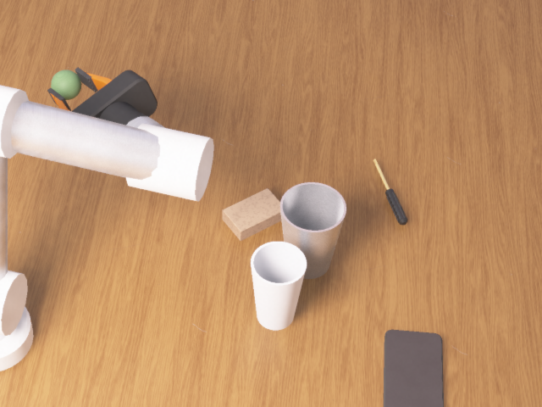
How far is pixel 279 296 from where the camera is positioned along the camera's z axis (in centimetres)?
144.6

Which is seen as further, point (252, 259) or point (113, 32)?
point (113, 32)

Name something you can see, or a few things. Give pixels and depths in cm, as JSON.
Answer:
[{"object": "cup", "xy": [277, 270], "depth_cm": 150.2}]

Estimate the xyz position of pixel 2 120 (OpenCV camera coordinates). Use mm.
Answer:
(-287, -88, 1251)

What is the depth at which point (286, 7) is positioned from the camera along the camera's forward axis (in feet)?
6.38

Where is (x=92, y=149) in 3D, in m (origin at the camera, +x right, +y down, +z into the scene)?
(-0.201, -0.061, 1.320)

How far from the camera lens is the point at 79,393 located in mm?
1442

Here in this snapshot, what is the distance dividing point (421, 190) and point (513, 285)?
20.1cm

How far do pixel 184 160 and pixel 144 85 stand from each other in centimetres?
17.0

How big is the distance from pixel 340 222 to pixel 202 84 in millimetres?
430

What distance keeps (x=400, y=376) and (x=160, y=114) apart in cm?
56.5

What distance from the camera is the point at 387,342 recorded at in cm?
149.7

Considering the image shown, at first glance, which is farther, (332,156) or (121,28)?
(121,28)

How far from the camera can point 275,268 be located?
1.50 m

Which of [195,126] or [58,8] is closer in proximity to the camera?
[195,126]

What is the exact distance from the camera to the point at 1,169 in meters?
1.31

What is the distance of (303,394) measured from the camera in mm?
1452

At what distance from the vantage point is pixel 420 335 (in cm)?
150.7
